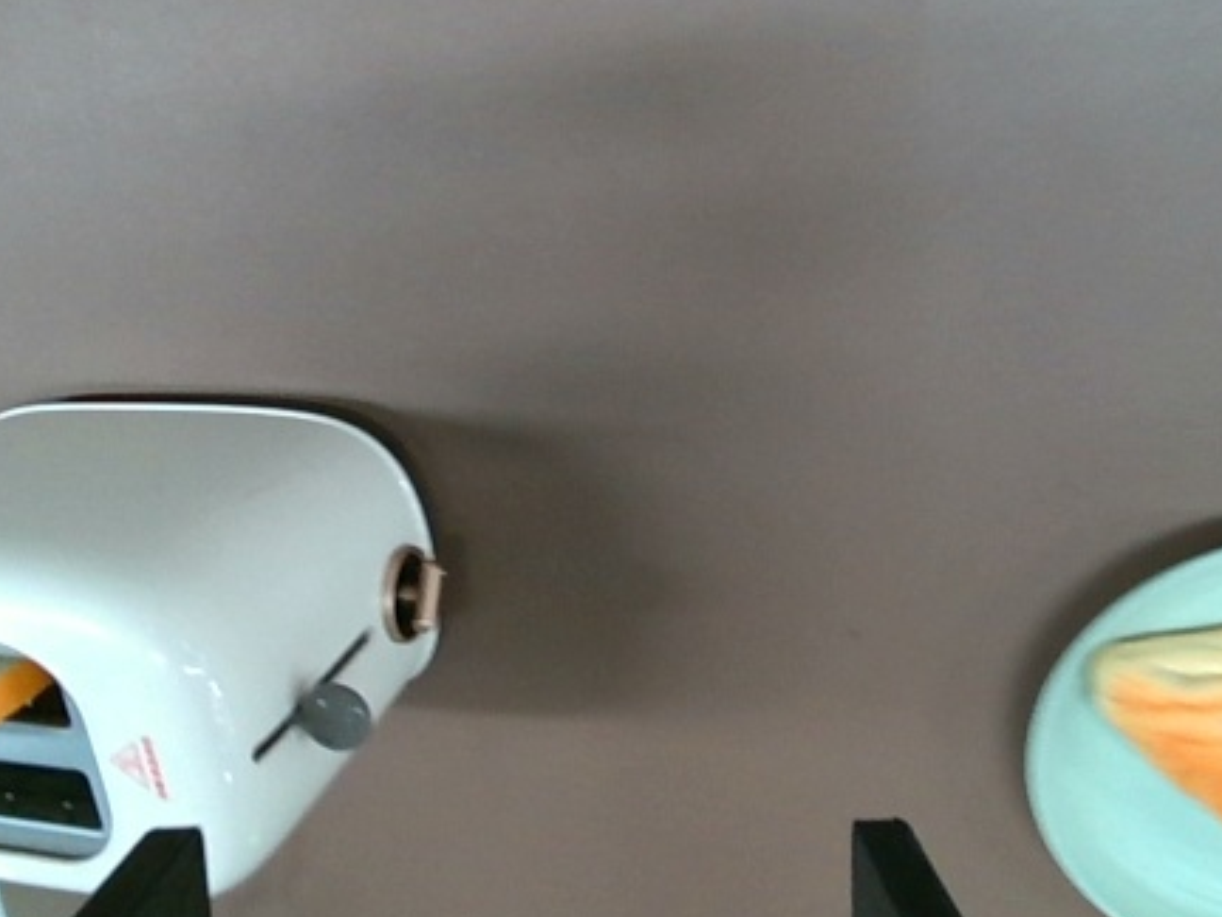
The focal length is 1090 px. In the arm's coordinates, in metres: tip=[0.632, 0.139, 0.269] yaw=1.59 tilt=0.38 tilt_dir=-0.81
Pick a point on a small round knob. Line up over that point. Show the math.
Small round knob: at (420, 590)
Where the gripper would land: (794, 314)
Gap right in the image ≈ -0.137 m
Gap up in the image ≈ -0.109 m
Image right, in the arm's axes = (cos(yaw), sin(yaw)) = (cos(1.59), sin(1.59)) = (-0.019, 1.000)
Image up, in the arm's axes = (-sin(yaw), cos(yaw)) = (-1.000, -0.019)
Move = gap right × image right + gap up × image up = -0.137 × (-0.019, 1.000) + (-0.109) × (-1.000, -0.019) = (0.112, -0.135) m
Target = tip + move = (0.632, 0.139) + (0.112, -0.135) = (0.744, 0.004) m
Length of the move = √(0.112² + (-0.135)²) = 0.175 m
Lined up before moving (within 0.02 m)? 0.175 ≥ 0.02, so no
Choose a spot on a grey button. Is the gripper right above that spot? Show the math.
Grey button: at (335, 717)
Where the gripper would land: (794, 314)
Gap right in the image ≈ -0.129 m
Gap up in the image ≈ -0.111 m
Image right, in the arm's axes = (cos(yaw), sin(yaw)) = (cos(1.59), sin(1.59)) = (-0.019, 1.000)
Image up, in the arm's axes = (-sin(yaw), cos(yaw)) = (-1.000, -0.019)
Move = gap right × image right + gap up × image up = -0.129 × (-0.019, 1.000) + (-0.111) × (-1.000, -0.019) = (0.113, -0.127) m
Target = tip + move = (0.632, 0.139) + (0.113, -0.127) = (0.745, 0.012) m
Length of the move = √(0.113² + (-0.127)²) = 0.170 m
Lined up (within 0.02 m)? 0.170 ≥ 0.02, so no
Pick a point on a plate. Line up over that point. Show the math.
Plate: at (1164, 875)
Where the gripper would land: (794, 314)
Gap right in the image ≈ 0.156 m
Gap up in the image ≈ -0.217 m
Image right, in the arm's axes = (cos(yaw), sin(yaw)) = (cos(1.59), sin(1.59)) = (-0.019, 1.000)
Image up, in the arm's axes = (-sin(yaw), cos(yaw)) = (-1.000, -0.019)
Move = gap right × image right + gap up × image up = 0.156 × (-0.019, 1.000) + (-0.217) × (-1.000, -0.019) = (0.214, 0.160) m
Target = tip + move = (0.632, 0.139) + (0.214, 0.160) = (0.846, 0.299) m
Length of the move = √(0.214² + 0.160²) = 0.267 m
Lined up before moving (within 0.02 m)? 0.267 ≥ 0.02, so no
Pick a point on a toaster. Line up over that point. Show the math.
Toaster: at (148, 609)
Where the gripper would land: (794, 314)
Gap right in the image ≈ -0.172 m
Gap up in the image ≈ -0.062 m
Image right, in the arm's axes = (cos(yaw), sin(yaw)) = (cos(1.59), sin(1.59)) = (-0.019, 1.000)
Image up, in the arm's axes = (-sin(yaw), cos(yaw)) = (-1.000, -0.019)
Move = gap right × image right + gap up × image up = -0.172 × (-0.019, 1.000) + (-0.062) × (-1.000, -0.019) = (0.065, -0.171) m
Target = tip + move = (0.632, 0.139) + (0.065, -0.171) = (0.697, -0.032) m
Length of the move = √(0.065² + (-0.171)²) = 0.183 m
Lined up before moving (within 0.02 m)? 0.183 ≥ 0.02, so no
